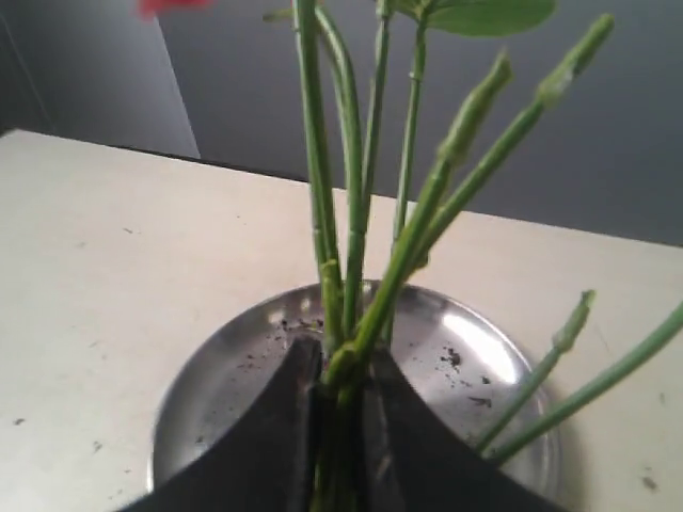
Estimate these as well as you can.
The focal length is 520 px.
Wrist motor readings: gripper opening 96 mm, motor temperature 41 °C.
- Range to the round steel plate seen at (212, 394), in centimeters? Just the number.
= 39
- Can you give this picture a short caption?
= Green stems over a metal dish
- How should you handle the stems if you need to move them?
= I should grip them gently and move slowly so they don't bend or get crushed.
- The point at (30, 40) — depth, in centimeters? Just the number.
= 139
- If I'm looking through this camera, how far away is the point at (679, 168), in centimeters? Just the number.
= 66
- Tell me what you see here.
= Several green plant stems stand in front of my dark gripper, with a round, shiny metal dish scattered with dark specks behind them on a pale surface.
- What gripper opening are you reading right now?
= My gripper opening reads 96 mm.
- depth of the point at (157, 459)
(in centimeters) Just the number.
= 34
